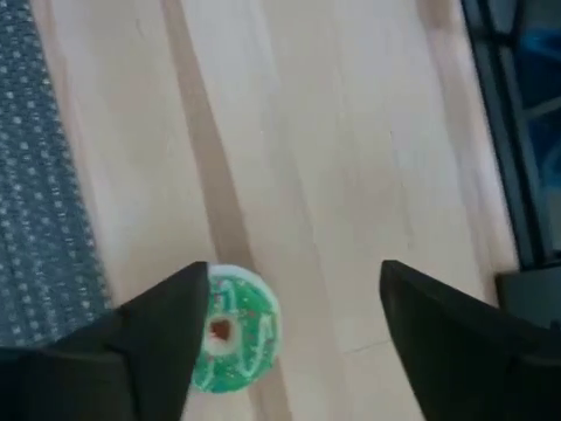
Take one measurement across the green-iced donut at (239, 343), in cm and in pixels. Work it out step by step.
Real span ≈ 4.6 cm
Edges: (231, 392), (248, 271)
Span in the image = √((248 − 231)² + (392 − 271)²) = 122 px
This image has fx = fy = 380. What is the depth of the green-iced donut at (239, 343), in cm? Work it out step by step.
Distance from the camera = focal length × real span / span in the image = 380 × 4.6 / 122 = 14.3 cm
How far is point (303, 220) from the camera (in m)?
0.169
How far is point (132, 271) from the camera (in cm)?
15.7
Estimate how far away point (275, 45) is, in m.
0.170
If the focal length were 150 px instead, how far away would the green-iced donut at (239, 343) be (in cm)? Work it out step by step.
Distance from the camera = focal length × real span / span in the image = 150 × 4.6 / 122 = 5.7 cm
